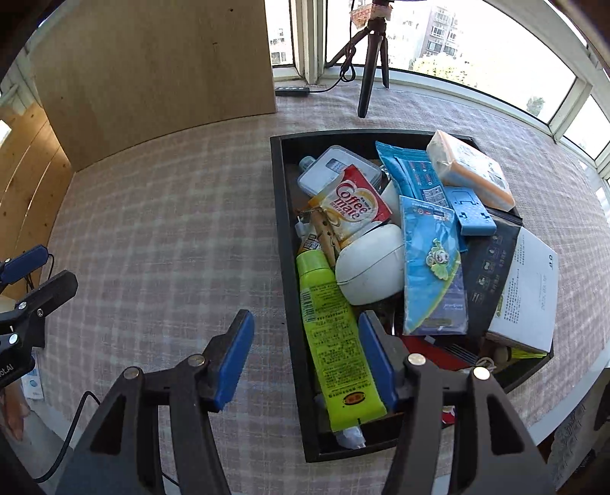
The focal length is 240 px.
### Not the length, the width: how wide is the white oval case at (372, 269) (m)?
It measures about 0.052 meters.

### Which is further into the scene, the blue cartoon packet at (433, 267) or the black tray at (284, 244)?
The black tray is deeper.

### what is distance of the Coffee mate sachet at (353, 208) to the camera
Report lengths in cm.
Depth: 20.2 centimeters.

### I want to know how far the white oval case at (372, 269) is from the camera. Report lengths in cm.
Its depth is about 15.5 centimeters.

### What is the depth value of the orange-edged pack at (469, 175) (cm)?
That's 18.7 centimeters.

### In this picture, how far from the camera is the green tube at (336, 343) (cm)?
The depth is 16.7 centimeters.

